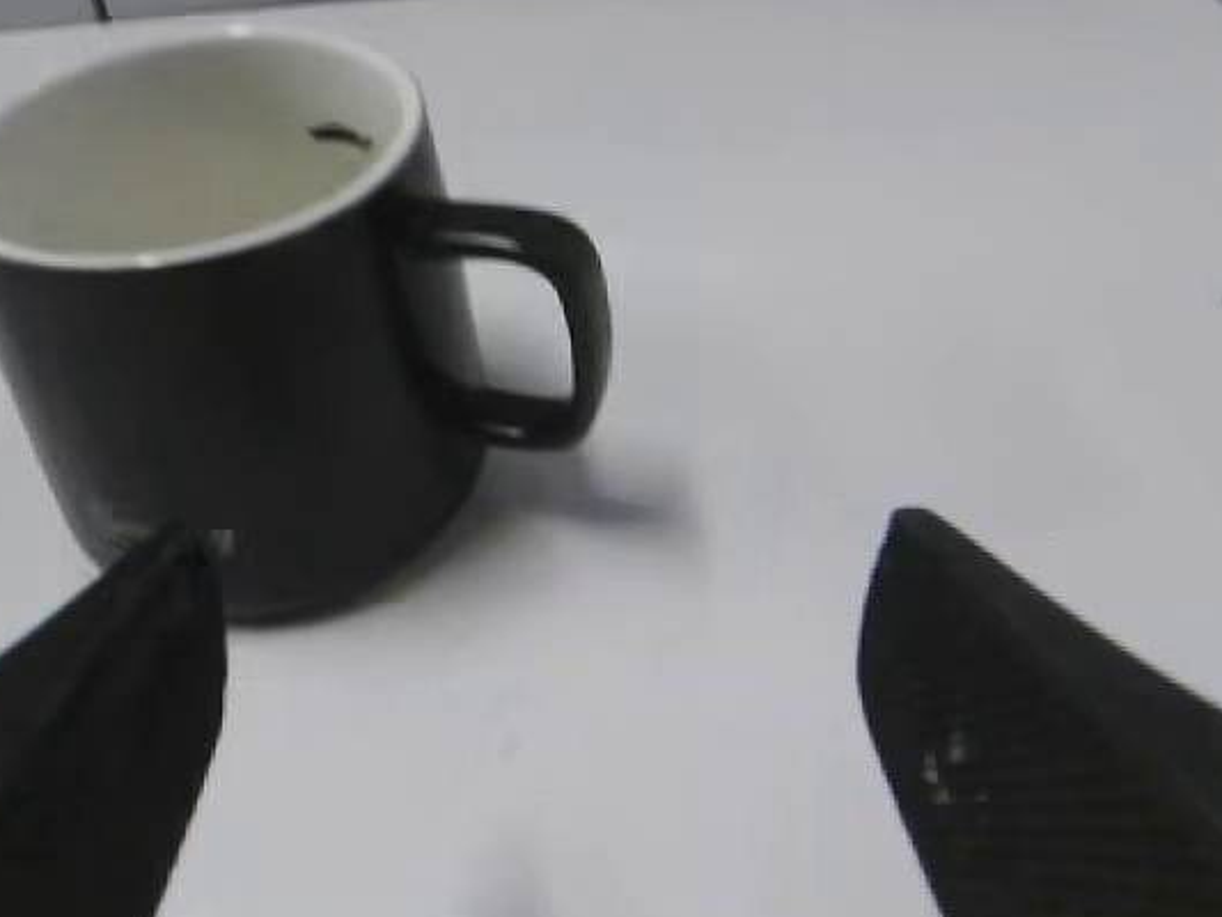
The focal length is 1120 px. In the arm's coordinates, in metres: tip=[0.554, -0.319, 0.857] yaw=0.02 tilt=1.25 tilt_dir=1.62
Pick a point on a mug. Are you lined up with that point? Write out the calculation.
Mug: pixel (306, 374)
Spot straight below the gripper: (583, 913)
Error right in the image ≈ -0.039 m
Error up in the image ≈ 0.062 m
Image right, in the arm's axes = (cos(yaw), sin(yaw)) = (cos(0.02), sin(0.02)) = (1.000, 0.020)
Image up, in the arm's axes = (-sin(yaw), cos(yaw)) = (-0.020, 1.000)
Move = error right * image right + error up * image up = -0.039 * (1.000, 0.020) + 0.062 * (-0.020, 1.000) = (-0.040, 0.061) m
New position = tip + move = (0.554, -0.319) + (-0.040, 0.061) = (0.514, -0.258) m
Length of the move = sqrt((-0.040)^2 + 0.061^2) = 0.073 m
Lined up (within 0.02 m)? 0.073 >= 0.02, so no
